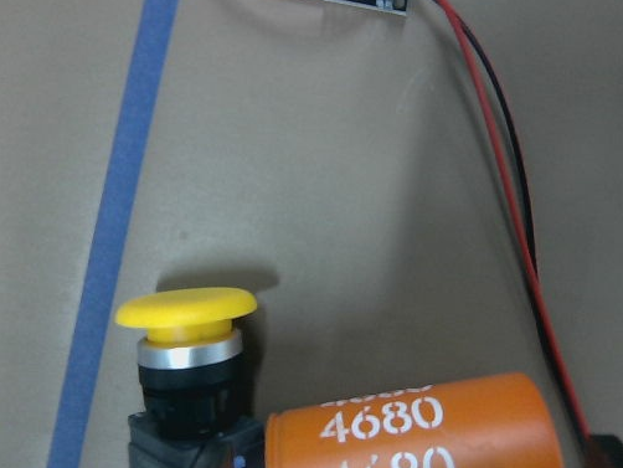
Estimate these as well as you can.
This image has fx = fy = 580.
If the photo were rotated 180 degrees, would the plain orange cylinder at pixel [457, 461] be to the left or right of the yellow button at pixel [186, 317]?
left

A person faces the camera. To push the yellow button at pixel [186, 317] toward the plain orange cylinder at pixel [457, 461], which way should they slide it, their right or left?
left

